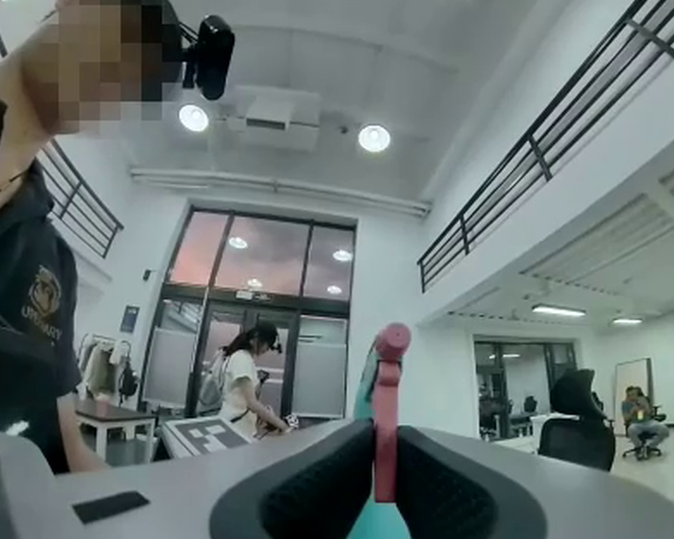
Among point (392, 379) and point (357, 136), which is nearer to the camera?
point (392, 379)

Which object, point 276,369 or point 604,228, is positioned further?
point 276,369

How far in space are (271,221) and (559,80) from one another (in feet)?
15.345

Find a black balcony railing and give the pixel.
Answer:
[604, 73]

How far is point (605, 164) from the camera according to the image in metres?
1.185

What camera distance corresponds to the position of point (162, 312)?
414.7cm

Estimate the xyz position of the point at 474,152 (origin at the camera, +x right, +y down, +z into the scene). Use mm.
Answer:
(1879, -1719, 3221)

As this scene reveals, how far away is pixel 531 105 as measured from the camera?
6.913ft

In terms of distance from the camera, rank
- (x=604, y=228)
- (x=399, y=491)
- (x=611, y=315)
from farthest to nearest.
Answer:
(x=611, y=315) → (x=604, y=228) → (x=399, y=491)

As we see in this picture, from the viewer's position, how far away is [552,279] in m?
2.419

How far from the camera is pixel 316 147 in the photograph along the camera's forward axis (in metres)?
4.229

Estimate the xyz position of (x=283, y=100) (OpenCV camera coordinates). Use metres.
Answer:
(-0.856, -2.483, 3.594)

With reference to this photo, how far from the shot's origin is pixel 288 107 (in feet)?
11.919

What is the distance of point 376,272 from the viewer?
4.213m

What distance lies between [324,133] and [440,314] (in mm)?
3333

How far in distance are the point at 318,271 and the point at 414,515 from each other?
4.454 meters

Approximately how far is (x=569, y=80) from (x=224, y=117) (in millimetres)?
4488

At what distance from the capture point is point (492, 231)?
253.6 centimetres

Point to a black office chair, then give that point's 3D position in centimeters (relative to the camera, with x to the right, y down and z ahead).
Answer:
(581,441), at (80.4, 58.0, 52.0)
